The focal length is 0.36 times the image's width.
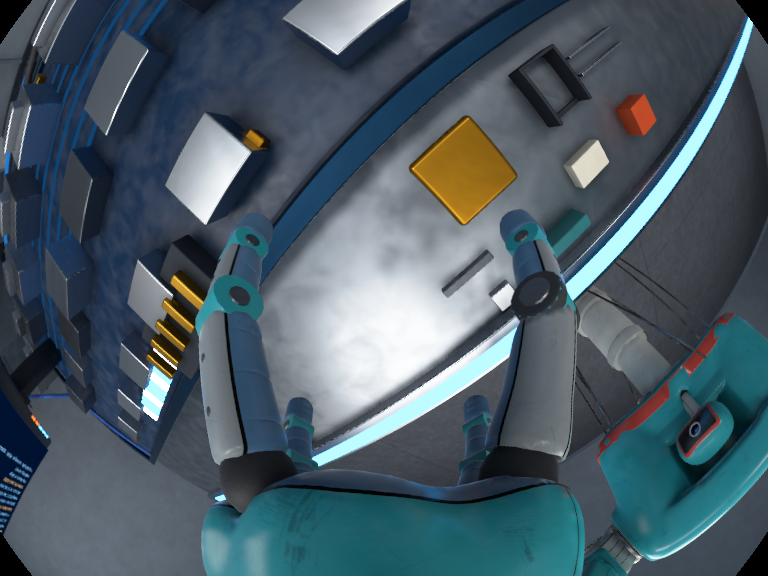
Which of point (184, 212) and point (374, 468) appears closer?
point (184, 212)

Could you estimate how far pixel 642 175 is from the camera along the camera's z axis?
0.293 meters

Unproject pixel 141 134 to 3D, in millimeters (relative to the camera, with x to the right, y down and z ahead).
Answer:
(-342, -217, 234)

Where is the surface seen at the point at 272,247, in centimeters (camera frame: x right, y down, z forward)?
(-12.9, -4.7, 29.6)

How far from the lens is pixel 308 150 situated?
26.6cm

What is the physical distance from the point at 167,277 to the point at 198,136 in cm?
19.2

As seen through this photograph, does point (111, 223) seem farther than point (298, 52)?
Yes

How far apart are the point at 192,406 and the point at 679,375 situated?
107.8 centimetres

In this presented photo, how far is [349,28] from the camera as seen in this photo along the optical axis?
16.8cm

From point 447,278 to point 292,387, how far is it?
350mm

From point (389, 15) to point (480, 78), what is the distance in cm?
15.0

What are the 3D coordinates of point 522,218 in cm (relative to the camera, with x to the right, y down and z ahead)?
(4.9, -2.5, 8.7)

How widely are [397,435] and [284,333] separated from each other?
73.74 inches

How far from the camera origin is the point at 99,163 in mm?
228

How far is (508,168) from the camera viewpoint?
25.4 centimetres

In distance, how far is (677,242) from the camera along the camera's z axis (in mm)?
1194

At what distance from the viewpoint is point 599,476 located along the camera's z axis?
194.5 centimetres

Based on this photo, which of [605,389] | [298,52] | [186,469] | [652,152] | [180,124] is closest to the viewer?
[298,52]

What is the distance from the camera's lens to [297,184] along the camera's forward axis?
28.2 cm

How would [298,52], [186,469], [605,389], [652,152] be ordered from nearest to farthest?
[298,52]
[652,152]
[186,469]
[605,389]

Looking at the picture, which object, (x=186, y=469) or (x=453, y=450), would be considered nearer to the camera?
(x=186, y=469)

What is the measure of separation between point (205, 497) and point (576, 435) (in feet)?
14.985

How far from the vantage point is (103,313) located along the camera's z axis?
0.367m
